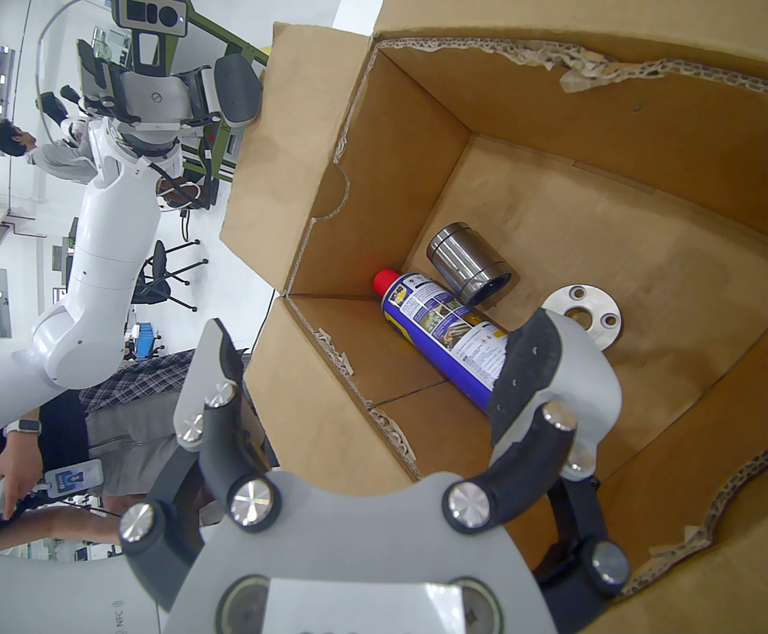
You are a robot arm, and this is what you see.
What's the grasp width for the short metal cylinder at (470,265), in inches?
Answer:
2.0 in.
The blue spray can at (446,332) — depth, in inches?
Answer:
10.1 in.
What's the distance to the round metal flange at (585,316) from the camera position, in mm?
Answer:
221 mm.
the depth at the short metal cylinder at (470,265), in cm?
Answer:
25.6 cm.
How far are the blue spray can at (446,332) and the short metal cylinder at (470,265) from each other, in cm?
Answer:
6.5 cm.
